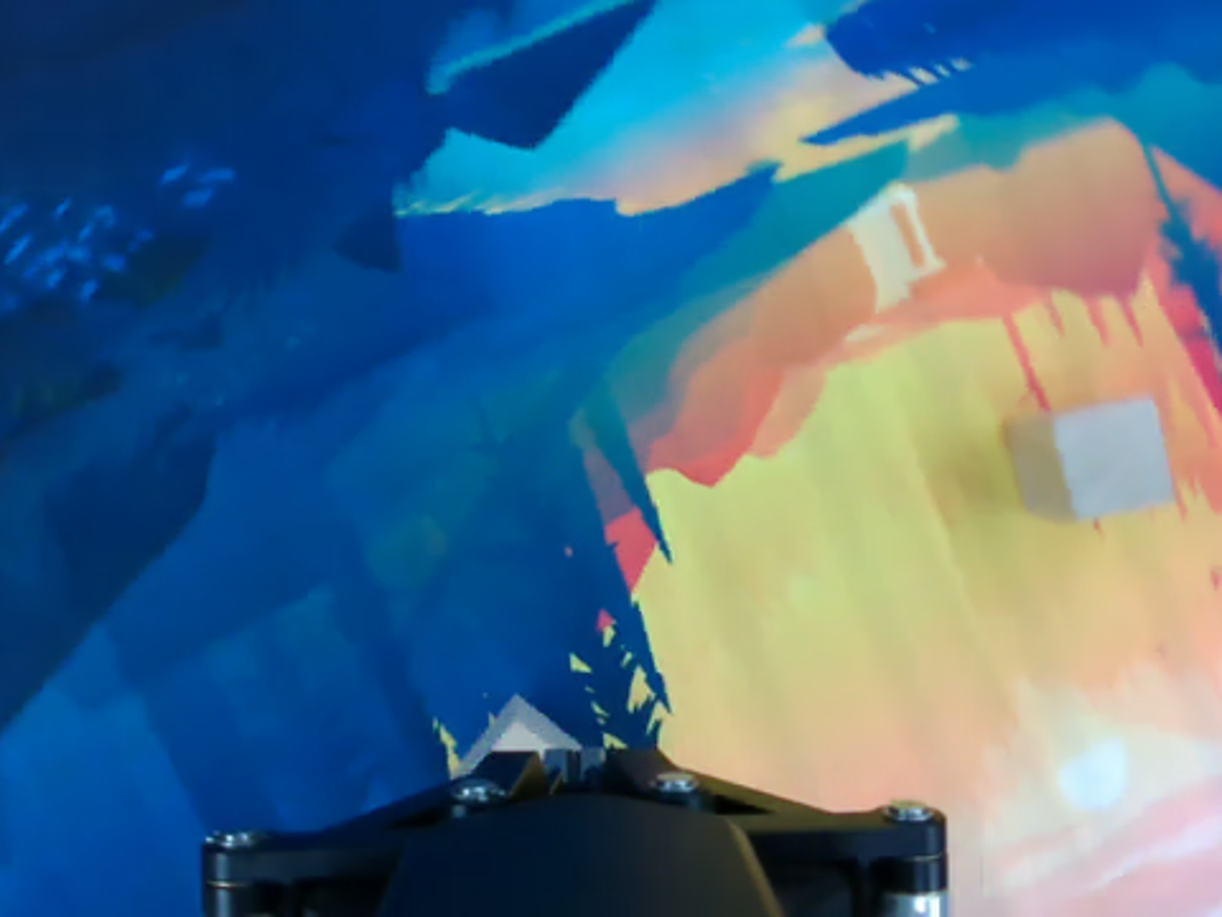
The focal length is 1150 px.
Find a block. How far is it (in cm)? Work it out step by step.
Position in the image: (1090, 449)
Edge pixels: (1079, 407), (1100, 515)
Span in the image = √((1100 − 1079)² + (515 − 407)²) = 110 px
Actual span ≈ 3.0 cm
Distance from the camera = focal length × actual span ÷ span in the image = 1150 × 3.0 ÷ 110 = 31.4 cm
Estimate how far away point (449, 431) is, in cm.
33.0
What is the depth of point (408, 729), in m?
0.332
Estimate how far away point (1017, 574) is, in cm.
34.2
